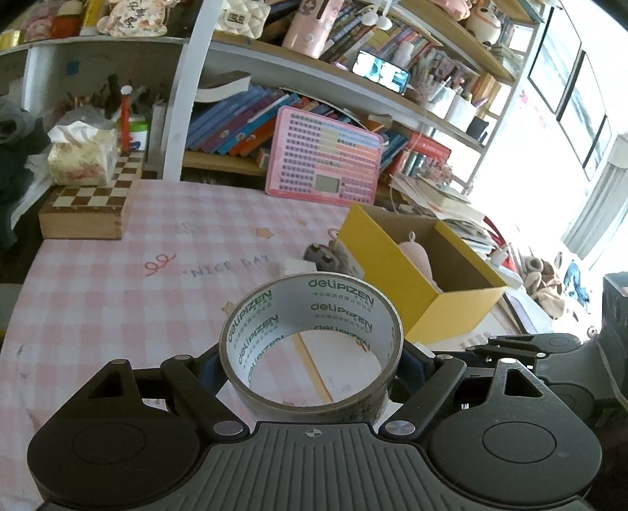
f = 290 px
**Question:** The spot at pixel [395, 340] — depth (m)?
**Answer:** approximately 0.112 m

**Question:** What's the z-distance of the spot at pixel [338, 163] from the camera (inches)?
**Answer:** approximately 27.8 in

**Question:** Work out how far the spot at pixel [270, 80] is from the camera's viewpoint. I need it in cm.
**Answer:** approximately 70.2 cm

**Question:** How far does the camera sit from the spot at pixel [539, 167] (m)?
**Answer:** approximately 1.480 m

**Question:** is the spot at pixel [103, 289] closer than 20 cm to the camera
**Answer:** no

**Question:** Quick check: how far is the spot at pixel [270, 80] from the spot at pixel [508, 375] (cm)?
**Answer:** approximately 87.0 cm

